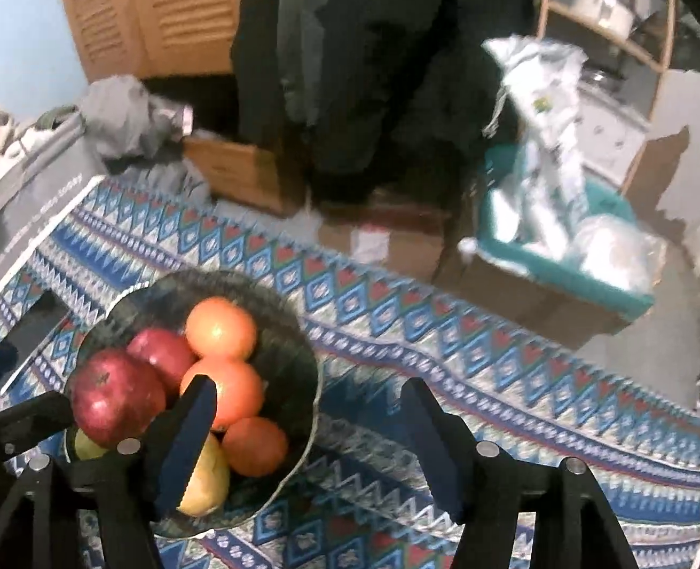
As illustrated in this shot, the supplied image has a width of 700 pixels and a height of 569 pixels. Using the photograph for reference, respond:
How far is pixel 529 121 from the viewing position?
363mm

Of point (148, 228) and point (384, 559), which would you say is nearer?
point (384, 559)

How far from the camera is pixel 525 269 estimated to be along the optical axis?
430 millimetres

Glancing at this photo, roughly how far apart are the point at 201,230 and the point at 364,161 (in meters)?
0.30

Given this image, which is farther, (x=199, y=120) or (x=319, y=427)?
(x=199, y=120)

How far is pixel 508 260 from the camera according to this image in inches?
17.07

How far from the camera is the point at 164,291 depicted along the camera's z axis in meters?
0.30

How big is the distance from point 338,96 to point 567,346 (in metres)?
0.59

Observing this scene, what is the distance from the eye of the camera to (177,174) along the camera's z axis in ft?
2.56

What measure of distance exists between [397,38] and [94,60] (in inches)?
37.88

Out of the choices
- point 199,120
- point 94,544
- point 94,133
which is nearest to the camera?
point 94,544

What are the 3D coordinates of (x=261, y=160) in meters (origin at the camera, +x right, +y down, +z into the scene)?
(-0.210, -0.307, 0.750)

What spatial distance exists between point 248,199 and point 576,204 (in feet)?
2.60

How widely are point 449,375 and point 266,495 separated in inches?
6.98

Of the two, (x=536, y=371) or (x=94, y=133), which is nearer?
(x=536, y=371)

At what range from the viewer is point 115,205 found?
1.298 ft

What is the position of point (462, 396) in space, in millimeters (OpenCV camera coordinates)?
(102, 97, 269)

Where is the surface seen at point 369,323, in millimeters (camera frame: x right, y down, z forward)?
(19, 37, 310)

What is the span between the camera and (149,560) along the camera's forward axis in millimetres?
35

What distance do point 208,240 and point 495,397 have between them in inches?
13.79

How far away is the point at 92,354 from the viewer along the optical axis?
0.25 m

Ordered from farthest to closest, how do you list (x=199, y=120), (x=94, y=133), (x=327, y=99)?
(x=199, y=120) > (x=94, y=133) > (x=327, y=99)

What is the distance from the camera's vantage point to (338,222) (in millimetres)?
736
